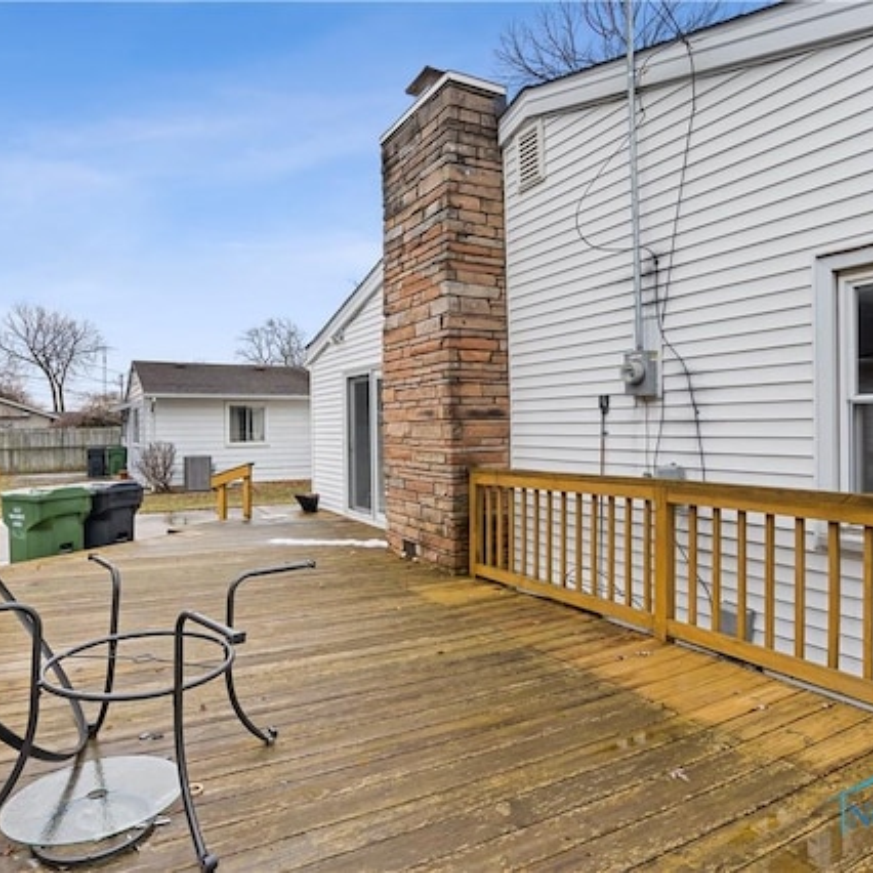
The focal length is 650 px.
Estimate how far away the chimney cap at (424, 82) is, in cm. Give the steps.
Edge pixels: (409, 95), (437, 68)
Real span: about 33.7 cm
Apparent span = sqrt((437 - 409)^2 + (95 - 68)^2) = 39 px
Depth = focal length * real span / apparent span = 650 * 33.7 / 39 = 561.7 cm
